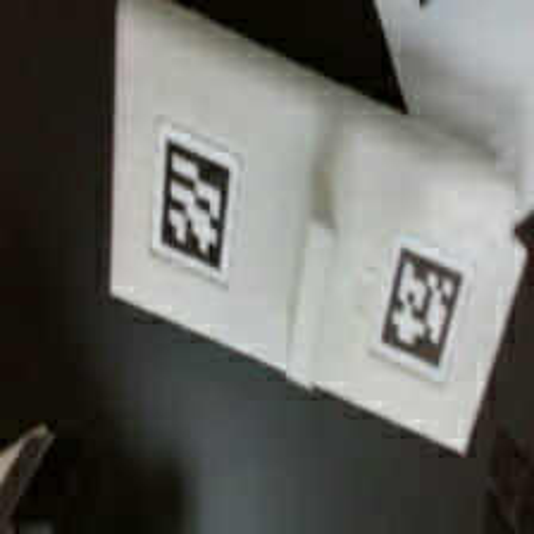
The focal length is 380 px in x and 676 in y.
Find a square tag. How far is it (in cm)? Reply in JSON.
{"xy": [425, 296], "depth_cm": 12.0}
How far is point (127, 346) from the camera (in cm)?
14.9
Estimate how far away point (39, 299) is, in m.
0.15
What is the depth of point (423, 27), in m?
0.11
